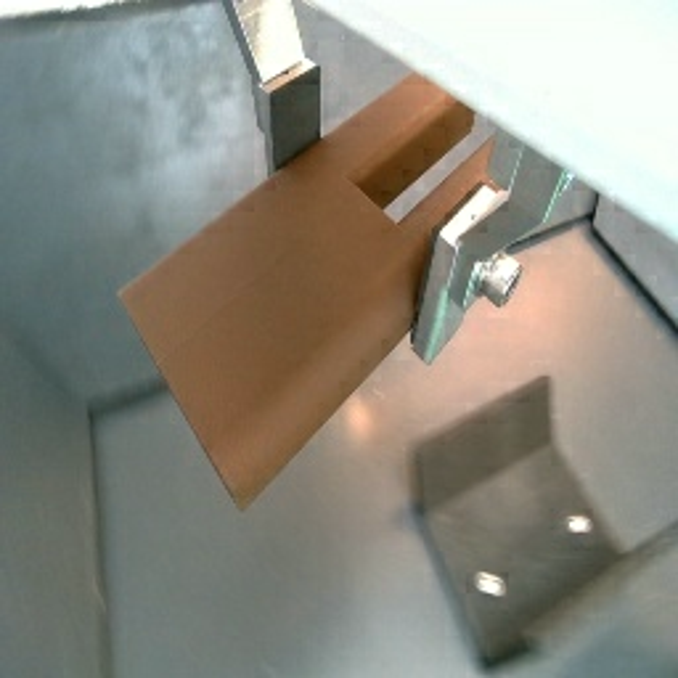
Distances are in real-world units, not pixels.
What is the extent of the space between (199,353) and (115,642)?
0.680 ft

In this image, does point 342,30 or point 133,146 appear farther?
point 342,30

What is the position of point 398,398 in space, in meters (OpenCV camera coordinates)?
(0.055, 0.034, 0.336)

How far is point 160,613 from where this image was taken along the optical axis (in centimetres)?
25.6

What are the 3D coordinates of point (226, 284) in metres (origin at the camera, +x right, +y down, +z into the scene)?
(-0.033, -0.013, 0.130)

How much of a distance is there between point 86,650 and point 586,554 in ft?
1.040

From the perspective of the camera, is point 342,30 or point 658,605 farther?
point 342,30

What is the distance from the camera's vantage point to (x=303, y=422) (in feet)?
0.395

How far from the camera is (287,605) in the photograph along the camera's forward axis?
0.262 meters

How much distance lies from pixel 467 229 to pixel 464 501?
0.218 m

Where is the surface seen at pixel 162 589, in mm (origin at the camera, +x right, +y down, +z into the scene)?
(-107, 118, 262)

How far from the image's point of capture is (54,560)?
0.791 ft

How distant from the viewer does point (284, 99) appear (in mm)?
147

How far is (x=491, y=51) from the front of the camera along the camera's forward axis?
0.222ft

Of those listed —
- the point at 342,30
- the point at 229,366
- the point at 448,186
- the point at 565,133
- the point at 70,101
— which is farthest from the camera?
the point at 342,30

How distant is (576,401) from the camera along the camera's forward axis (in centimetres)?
34.3

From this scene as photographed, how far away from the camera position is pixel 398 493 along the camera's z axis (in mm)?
300

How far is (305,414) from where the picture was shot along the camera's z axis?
12.0cm

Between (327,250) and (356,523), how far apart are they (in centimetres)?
19.3

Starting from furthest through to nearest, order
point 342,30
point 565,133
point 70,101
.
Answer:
1. point 342,30
2. point 70,101
3. point 565,133

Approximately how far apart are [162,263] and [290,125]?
60 millimetres

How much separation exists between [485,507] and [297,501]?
0.435 ft

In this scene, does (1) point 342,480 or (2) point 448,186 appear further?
(1) point 342,480
